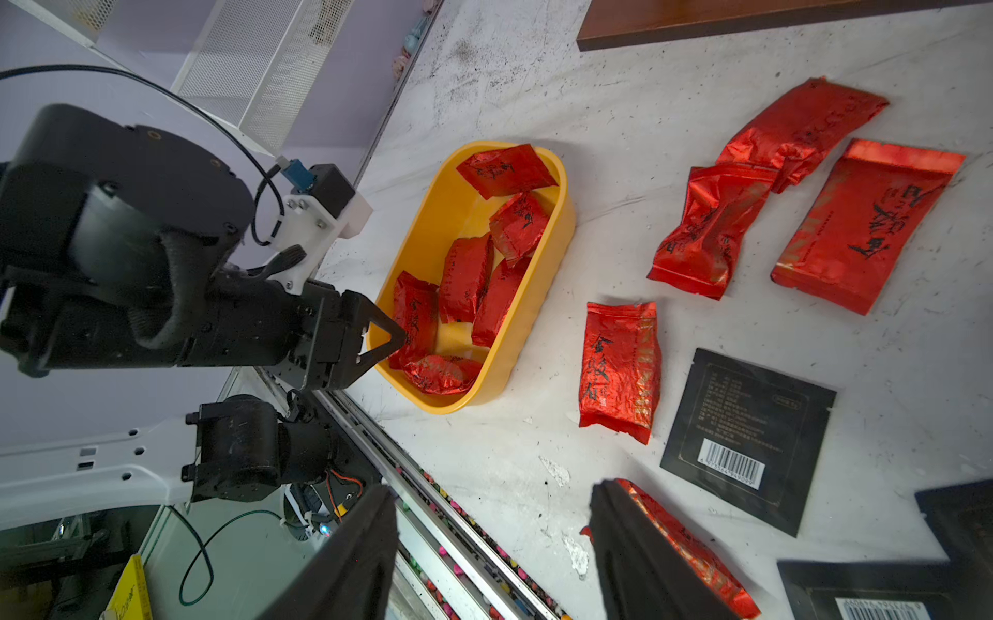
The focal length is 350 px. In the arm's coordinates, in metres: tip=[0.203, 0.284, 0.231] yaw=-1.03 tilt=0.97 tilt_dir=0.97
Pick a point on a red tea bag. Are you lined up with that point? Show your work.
Red tea bag: at (622, 354)
Where the gripper would land if lowered vertically: (638, 471)
Error right in the image ≈ 0.004 m
Error up in the image ≈ 0.079 m
Image right, in the arm's axes = (cos(yaw), sin(yaw)) = (cos(-1.03), sin(-1.03)) = (0.515, -0.857)
Image up, in the arm's axes = (-sin(yaw), cos(yaw)) = (0.857, 0.515)
Move = error right × image right + error up × image up = 0.004 × (0.515, -0.857) + 0.079 × (0.857, 0.515) = (0.070, 0.037) m
Target = tip + move = (0.203, 0.284) + (0.070, 0.037) = (0.273, 0.321) m
Distance to move = √(0.070² + 0.037²) = 0.079 m
Lined up (within 0.02 m)? 0.079 ≥ 0.02, so no
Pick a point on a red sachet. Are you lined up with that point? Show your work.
Red sachet: at (887, 182)
Where the gripper would land if lowered vertically: (638, 471)
Error right in the image ≈ 0.179 m
Error up in the image ≈ 0.166 m
Image right, in the arm's axes = (cos(yaw), sin(yaw)) = (cos(-1.03), sin(-1.03)) = (0.515, -0.857)
Image up, in the arm's axes = (-sin(yaw), cos(yaw)) = (0.857, 0.515)
Move = error right × image right + error up × image up = 0.179 × (0.515, -0.857) + 0.166 × (0.857, 0.515) = (0.234, -0.068) m
Target = tip + move = (0.203, 0.284) + (0.234, -0.068) = (0.437, 0.216) m
Distance to move = √(0.234² + (-0.068)²) = 0.244 m
Lined up (within 0.02 m)? 0.244 ≥ 0.02, so no
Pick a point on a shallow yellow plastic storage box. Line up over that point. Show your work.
Shallow yellow plastic storage box: at (453, 214)
Where the gripper would land if lowered vertically: (638, 471)
Error right in the image ≈ -0.161 m
Error up in the image ≈ 0.253 m
Image right, in the arm's axes = (cos(yaw), sin(yaw)) = (cos(-1.03), sin(-1.03)) = (0.515, -0.857)
Image up, in the arm's axes = (-sin(yaw), cos(yaw)) = (0.857, 0.515)
Move = error right × image right + error up × image up = -0.161 × (0.515, -0.857) + 0.253 × (0.857, 0.515) = (0.134, 0.268) m
Target = tip + move = (0.203, 0.284) + (0.134, 0.268) = (0.337, 0.552) m
Distance to move = √(0.134² + 0.268²) = 0.300 m
Lined up already (within 0.02 m)? 0.300 ≥ 0.02, so no
